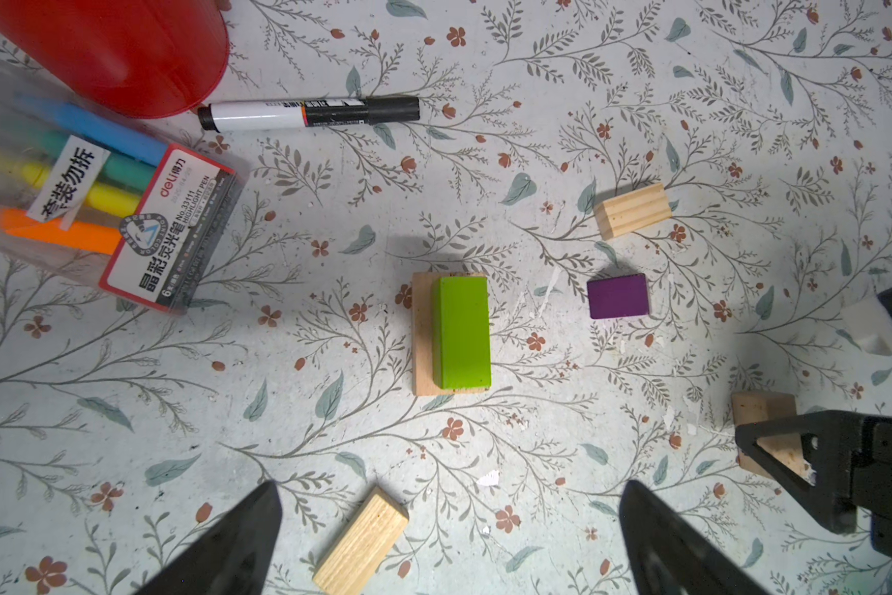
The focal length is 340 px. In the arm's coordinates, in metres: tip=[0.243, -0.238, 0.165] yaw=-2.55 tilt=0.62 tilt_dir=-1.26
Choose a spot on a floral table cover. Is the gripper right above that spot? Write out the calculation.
Floral table cover: pixel (752, 105)
Spot straight below the gripper: (403, 410)
Gap right in the image ≈ 0.333 m
Gap up in the image ≈ 0.261 m
Image right, in the arm's axes = (cos(yaw), sin(yaw)) = (cos(-2.55), sin(-2.55)) = (-0.830, -0.558)
Image up, in the arm's axes = (-sin(yaw), cos(yaw)) = (0.558, -0.830)
Move = gap right * image right + gap up * image up = 0.333 * (-0.830, -0.558) + 0.261 * (0.558, -0.830) = (-0.131, -0.402) m
Target = tip + move = (0.243, -0.238) + (-0.131, -0.402) = (0.112, -0.640) m
Length of the move = sqrt((-0.131)^2 + (-0.402)^2) = 0.423 m
Lined up (within 0.02 m)? 0.423 >= 0.02, so no
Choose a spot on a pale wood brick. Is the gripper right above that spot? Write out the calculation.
Pale wood brick: pixel (422, 339)
Spot straight below the gripper: (403, 410)
Gap right in the image ≈ 0.009 m
Gap up in the image ≈ 0.046 m
Image right, in the arm's axes = (cos(yaw), sin(yaw)) = (cos(-2.55), sin(-2.55)) = (-0.830, -0.558)
Image up, in the arm's axes = (-sin(yaw), cos(yaw)) = (0.558, -0.830)
Move = gap right * image right + gap up * image up = 0.009 * (-0.830, -0.558) + 0.046 * (0.558, -0.830) = (0.018, -0.043) m
Target = tip + move = (0.243, -0.238) + (0.018, -0.043) = (0.261, -0.281) m
Length of the move = sqrt(0.018^2 + (-0.043)^2) = 0.047 m
Lined up (within 0.02 m)? 0.047 >= 0.02, so no
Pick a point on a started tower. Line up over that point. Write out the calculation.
Started tower: pixel (463, 365)
Spot straight below the gripper: (403, 410)
Gap right in the image ≈ 0.028 m
Gap up in the image ≈ 0.032 m
Image right, in the arm's axes = (cos(yaw), sin(yaw)) = (cos(-2.55), sin(-2.55)) = (-0.830, -0.558)
Image up, in the arm's axes = (-sin(yaw), cos(yaw)) = (0.558, -0.830)
Move = gap right * image right + gap up * image up = 0.028 * (-0.830, -0.558) + 0.032 * (0.558, -0.830) = (-0.005, -0.042) m
Target = tip + move = (0.243, -0.238) + (-0.005, -0.042) = (0.238, -0.280) m
Length of the move = sqrt((-0.005)^2 + (-0.042)^2) = 0.042 m
Already lined up (within 0.02 m)? 0.042 >= 0.02, so no
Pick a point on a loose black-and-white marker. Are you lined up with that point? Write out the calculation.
Loose black-and-white marker: pixel (310, 113)
Spot straight below the gripper: (403, 410)
Gap right in the image ≈ -0.068 m
Gap up in the image ≈ 0.190 m
Image right, in the arm's axes = (cos(yaw), sin(yaw)) = (cos(-2.55), sin(-2.55)) = (-0.830, -0.558)
Image up, in the arm's axes = (-sin(yaw), cos(yaw)) = (0.558, -0.830)
Move = gap right * image right + gap up * image up = -0.068 * (-0.830, -0.558) + 0.190 * (0.558, -0.830) = (0.162, -0.120) m
Target = tip + move = (0.243, -0.238) + (0.162, -0.120) = (0.405, -0.358) m
Length of the move = sqrt(0.162^2 + (-0.120)^2) = 0.202 m
Lined up (within 0.02 m)? 0.202 >= 0.02, so no
